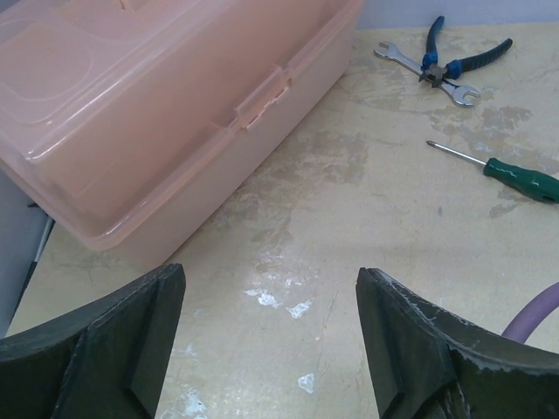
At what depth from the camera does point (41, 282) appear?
44.5 centimetres

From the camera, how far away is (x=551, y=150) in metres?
0.44

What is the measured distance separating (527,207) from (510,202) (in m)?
0.02

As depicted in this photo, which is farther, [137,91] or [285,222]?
[285,222]

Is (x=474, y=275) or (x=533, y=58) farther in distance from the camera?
(x=533, y=58)

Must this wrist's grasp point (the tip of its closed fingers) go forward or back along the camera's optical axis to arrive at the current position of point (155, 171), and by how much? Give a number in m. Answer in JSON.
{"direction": "forward", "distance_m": 0.184}

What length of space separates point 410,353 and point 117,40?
315 millimetres

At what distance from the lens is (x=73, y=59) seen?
0.29 metres

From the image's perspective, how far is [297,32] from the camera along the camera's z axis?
1.280ft

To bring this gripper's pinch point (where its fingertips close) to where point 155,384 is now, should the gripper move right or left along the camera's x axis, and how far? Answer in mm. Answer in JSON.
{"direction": "left", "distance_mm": 35}

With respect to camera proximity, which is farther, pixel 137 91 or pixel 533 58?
pixel 533 58

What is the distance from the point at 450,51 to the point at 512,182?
24.2 centimetres

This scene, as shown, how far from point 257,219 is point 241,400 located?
19.3cm

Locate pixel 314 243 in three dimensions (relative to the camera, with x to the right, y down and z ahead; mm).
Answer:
(40, 39, 420)

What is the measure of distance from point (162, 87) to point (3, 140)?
117 millimetres

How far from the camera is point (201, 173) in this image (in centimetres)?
36.8

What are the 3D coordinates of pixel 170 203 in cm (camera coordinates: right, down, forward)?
(-10.4, -0.5, 36.3)

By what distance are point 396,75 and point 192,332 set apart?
43.3cm

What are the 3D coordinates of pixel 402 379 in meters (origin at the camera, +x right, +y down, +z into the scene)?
(0.030, 0.042, 0.091)

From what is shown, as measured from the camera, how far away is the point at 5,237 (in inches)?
17.93

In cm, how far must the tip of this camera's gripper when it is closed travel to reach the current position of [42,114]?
22.3

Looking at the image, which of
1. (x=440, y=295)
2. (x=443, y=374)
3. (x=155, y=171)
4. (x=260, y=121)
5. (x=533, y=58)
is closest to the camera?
(x=443, y=374)

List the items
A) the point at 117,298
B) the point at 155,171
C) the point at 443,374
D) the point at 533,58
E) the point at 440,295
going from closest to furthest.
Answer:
the point at 443,374
the point at 117,298
the point at 155,171
the point at 440,295
the point at 533,58

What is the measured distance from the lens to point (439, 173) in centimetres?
44.3

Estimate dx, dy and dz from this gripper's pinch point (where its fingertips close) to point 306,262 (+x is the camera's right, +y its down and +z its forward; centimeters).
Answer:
(3.3, 3.2, 26.2)

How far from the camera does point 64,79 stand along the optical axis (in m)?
0.28

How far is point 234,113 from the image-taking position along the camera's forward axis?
369 mm
